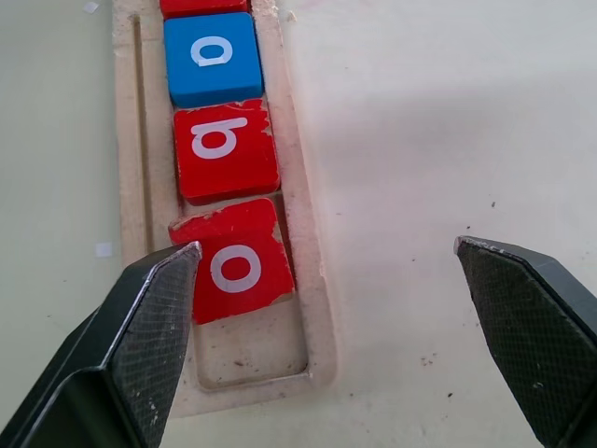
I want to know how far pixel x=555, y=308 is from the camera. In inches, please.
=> approximately 2.5in
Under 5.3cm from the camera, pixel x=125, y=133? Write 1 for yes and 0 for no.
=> 0
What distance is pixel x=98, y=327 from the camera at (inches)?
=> approximately 2.4in
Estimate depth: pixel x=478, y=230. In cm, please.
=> approximately 12.2cm
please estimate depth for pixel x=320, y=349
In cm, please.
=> approximately 10.6cm
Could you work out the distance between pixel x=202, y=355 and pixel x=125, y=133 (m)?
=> approximately 0.075m
